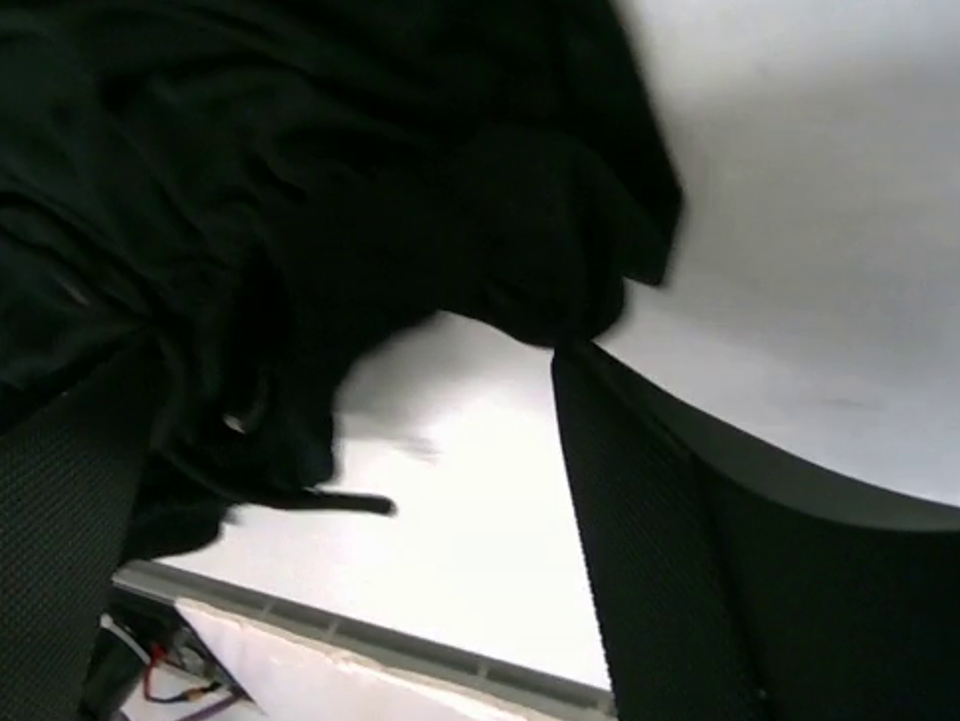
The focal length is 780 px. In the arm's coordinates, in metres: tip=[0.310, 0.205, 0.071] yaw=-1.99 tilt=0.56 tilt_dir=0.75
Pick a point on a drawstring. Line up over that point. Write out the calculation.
Drawstring: pixel (6, 208)
Where the gripper would land: (461, 225)
Gap right in the picture ≈ -0.187 m
Gap up in the picture ≈ -0.062 m (as if seen from straight overhead; perspective puts the point's pixel above the landing spot)
Picture right, in the arm's axes = (cos(yaw), sin(yaw)) = (cos(-1.99), sin(-1.99)) = (-0.407, -0.913)
Picture up, in the arm's axes = (-sin(yaw), cos(yaw)) = (0.913, -0.407)
Move = gap right · picture right + gap up · picture up = -0.187 · (-0.407, -0.913) + (-0.062) · (0.913, -0.407) = (0.020, 0.196) m
Goal = tip + move = (0.310, 0.205) + (0.020, 0.196) = (0.330, 0.401) m
Length of the move = √(0.020² + 0.196²) = 0.197 m
Lined up before the move (within 0.02 m)? 0.197 ≥ 0.02, so no
